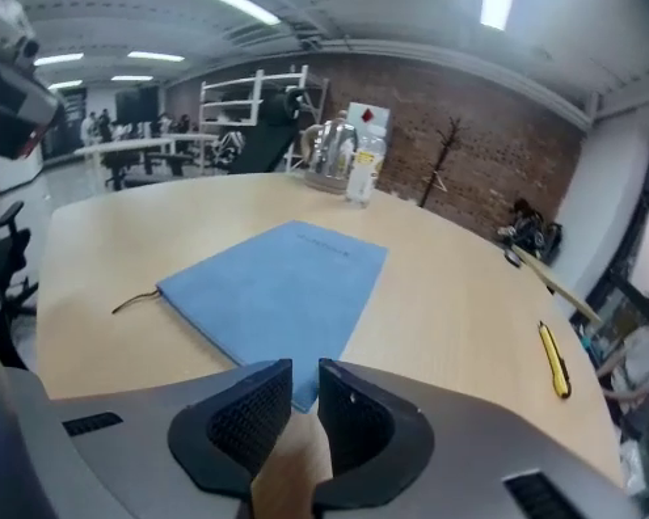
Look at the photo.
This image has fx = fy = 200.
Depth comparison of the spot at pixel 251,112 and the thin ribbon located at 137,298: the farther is the spot at pixel 251,112.
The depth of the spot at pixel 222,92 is 328.9 cm.
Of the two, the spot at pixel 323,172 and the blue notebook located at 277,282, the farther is the spot at pixel 323,172.
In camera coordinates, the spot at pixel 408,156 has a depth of 273.1 cm.
